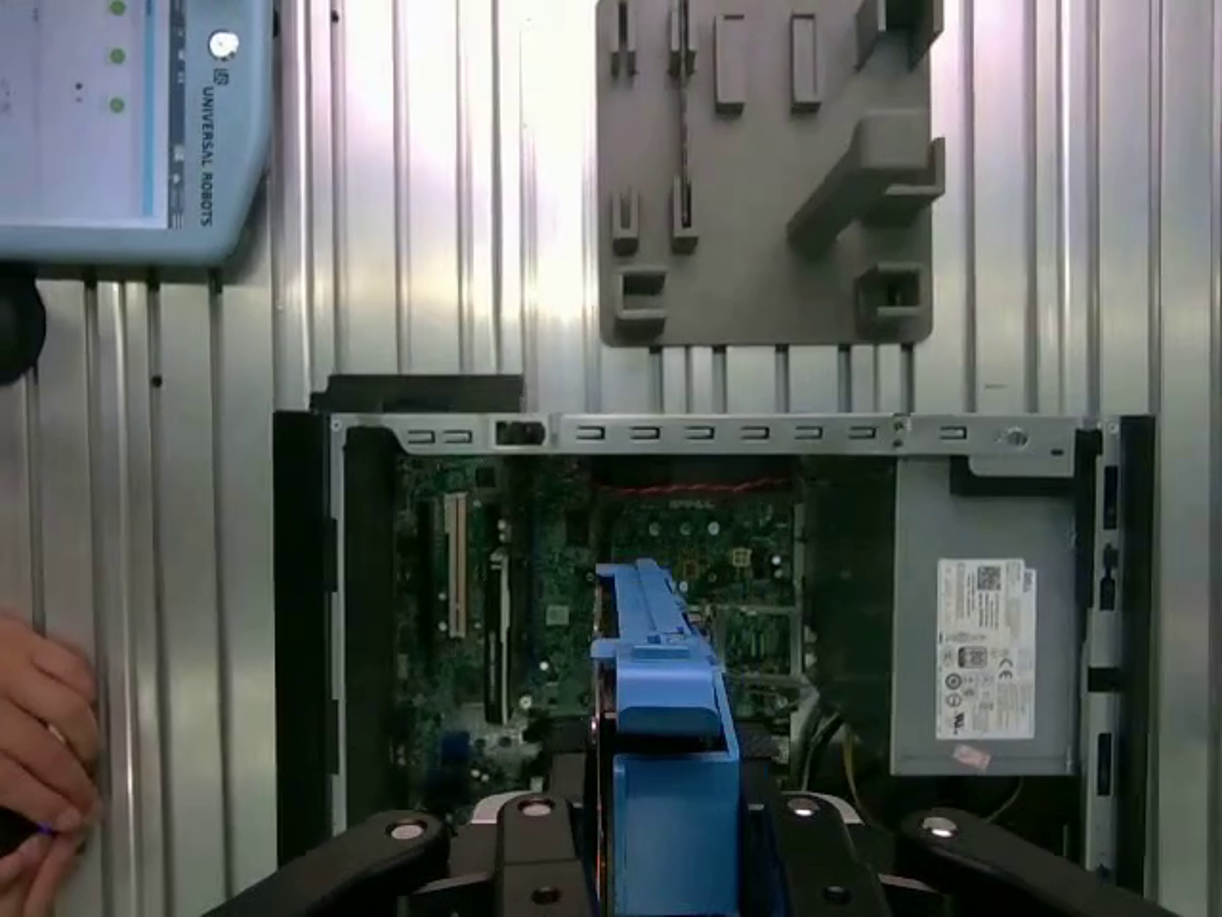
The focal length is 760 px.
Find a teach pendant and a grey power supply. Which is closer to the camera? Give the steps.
Teach pendant: pixel (117, 117), depth ≈ 44.6 cm
Grey power supply: pixel (982, 612), depth ≈ 32.3 cm
Depths: 32.3 < 44.6
Answer: grey power supply
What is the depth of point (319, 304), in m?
0.48
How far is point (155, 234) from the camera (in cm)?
44.5
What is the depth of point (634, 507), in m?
0.47
